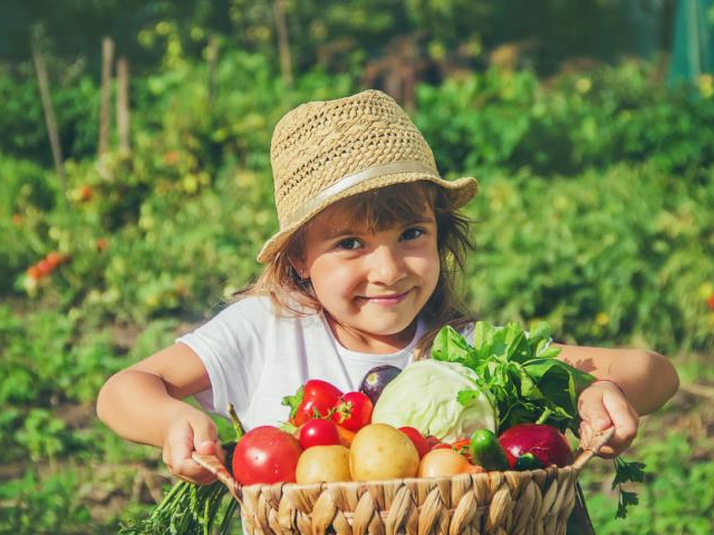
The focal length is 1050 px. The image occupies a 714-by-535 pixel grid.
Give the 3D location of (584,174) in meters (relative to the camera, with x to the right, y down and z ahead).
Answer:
(1.77, -0.73, 8.15)

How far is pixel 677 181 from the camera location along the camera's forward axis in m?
7.45

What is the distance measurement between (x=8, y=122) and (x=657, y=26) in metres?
8.99

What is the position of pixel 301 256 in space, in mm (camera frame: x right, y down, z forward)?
(-149, -29, 2830)

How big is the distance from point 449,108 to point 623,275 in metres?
3.82

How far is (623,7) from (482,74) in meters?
5.12

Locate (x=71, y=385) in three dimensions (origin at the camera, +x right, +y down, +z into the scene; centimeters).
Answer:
(-142, 59, 527)

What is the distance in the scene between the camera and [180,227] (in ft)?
22.7

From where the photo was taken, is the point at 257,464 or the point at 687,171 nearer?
the point at 257,464

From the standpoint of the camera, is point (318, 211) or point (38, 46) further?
point (38, 46)

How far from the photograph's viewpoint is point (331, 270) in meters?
2.61

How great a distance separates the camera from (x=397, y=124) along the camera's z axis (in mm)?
2637

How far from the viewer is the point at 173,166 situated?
7.71 meters

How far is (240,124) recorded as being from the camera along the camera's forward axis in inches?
315

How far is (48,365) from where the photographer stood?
210 inches

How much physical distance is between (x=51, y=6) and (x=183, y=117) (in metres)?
2.57

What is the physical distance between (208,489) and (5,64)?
32.9 feet

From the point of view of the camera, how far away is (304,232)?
8.98 ft

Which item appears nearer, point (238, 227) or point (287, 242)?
point (287, 242)

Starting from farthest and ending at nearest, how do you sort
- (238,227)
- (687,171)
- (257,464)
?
1. (687,171)
2. (238,227)
3. (257,464)

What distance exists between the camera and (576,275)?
573cm

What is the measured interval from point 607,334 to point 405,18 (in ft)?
29.2

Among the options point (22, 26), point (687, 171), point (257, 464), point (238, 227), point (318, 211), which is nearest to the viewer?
point (257, 464)
